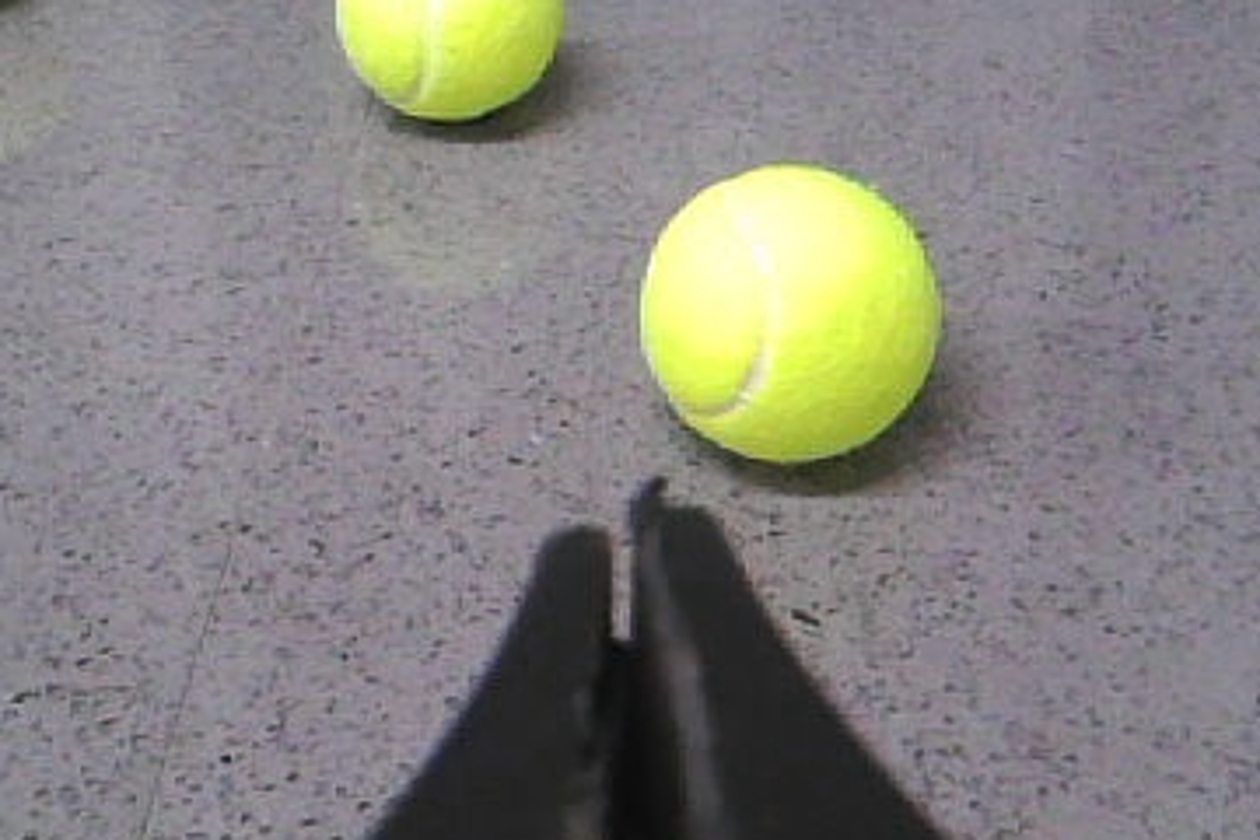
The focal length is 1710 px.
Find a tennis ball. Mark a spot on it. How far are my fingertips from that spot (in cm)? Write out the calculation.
Where the fingertips would meet: at (635, 645), depth: about 11.7 cm
Tennis ball: at (789, 285), depth: about 36.3 cm
Ahead = object depth - fingertip depth = 36.3 - 11.7 = 24.6 cm
Right of the fingertips: about 3.4 cm
Down from the fingertips: about -1.0 cm
Total distance = sqrt(ahead^2 + right^2 + down^2) = sqrt(24.6^2 + 3.4^2 + (-1.0)^2) = 24.9 cm
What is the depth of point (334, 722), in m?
0.329
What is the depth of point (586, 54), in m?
0.589
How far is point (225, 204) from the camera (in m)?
0.498
